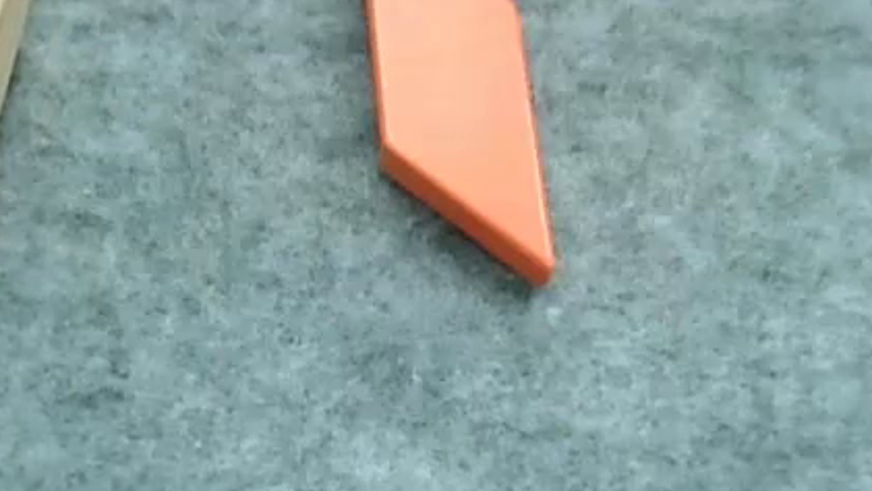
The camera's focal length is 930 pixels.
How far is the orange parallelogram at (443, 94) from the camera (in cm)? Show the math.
Actual size ≈ 2.6 cm
Edges: (375, 104), (531, 82)
Apparent size = √((531 - 375)² + (104 - 82)²) = 158 px
Depth = focal length × actual size / apparent size = 930 × 2.6 / 158 = 15.3 cm
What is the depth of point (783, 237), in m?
0.16
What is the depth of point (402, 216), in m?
0.16
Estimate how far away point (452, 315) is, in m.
0.15
